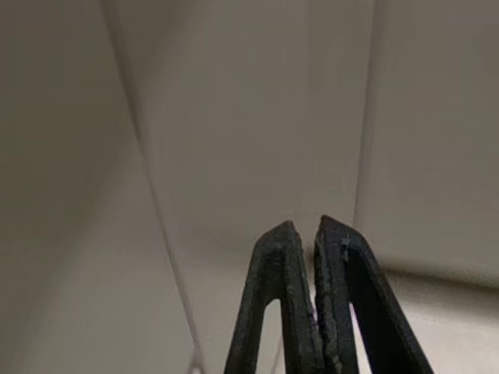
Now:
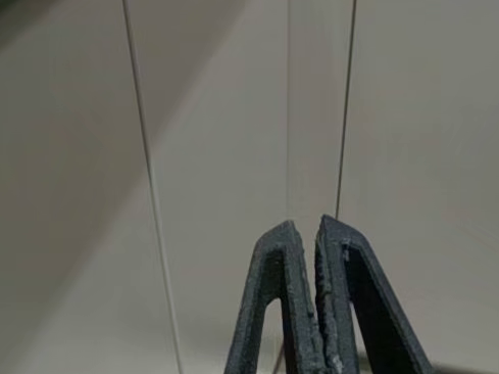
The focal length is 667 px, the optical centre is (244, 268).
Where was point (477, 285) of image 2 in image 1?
out of view
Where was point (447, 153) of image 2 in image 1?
[495, 54]
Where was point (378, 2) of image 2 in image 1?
out of view
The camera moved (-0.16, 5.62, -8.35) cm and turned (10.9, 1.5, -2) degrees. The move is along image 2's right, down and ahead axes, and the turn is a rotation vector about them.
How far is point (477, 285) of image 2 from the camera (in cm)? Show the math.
Match in image 1: out of view, so can't triangulate
Depth ≈ 86.7 cm
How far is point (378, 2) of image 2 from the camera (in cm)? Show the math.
Match in image 1: out of view, so can't triangulate
Depth ≈ 63.7 cm
